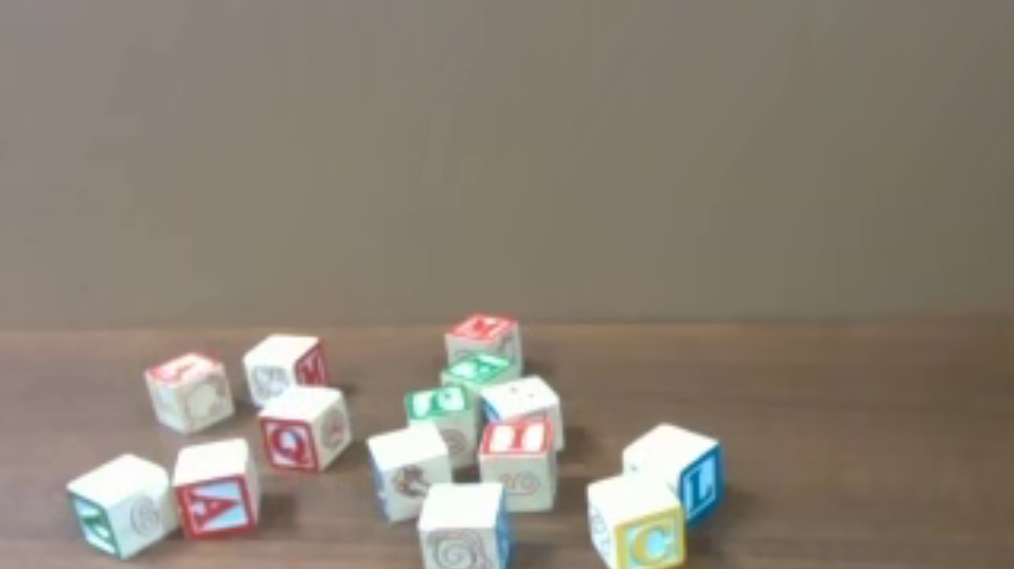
The width of the pale red-edged cube at pixel (303, 418) is 1.6 in.
From the green-faced cube at pixel (440, 408) to the pale red-edged cube at pixel (303, 418) it is 2.6 in.
